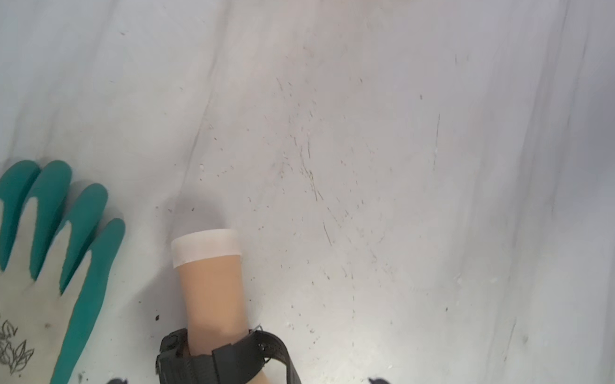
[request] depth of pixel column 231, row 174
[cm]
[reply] approx. 26 cm
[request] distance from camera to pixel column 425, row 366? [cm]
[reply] approx. 28 cm
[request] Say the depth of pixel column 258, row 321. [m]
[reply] approx. 0.24 m
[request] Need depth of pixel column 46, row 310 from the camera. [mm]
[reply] approx. 177 mm
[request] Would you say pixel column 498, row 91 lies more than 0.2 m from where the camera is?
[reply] yes
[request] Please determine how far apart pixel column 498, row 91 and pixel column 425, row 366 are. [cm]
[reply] approx. 26 cm
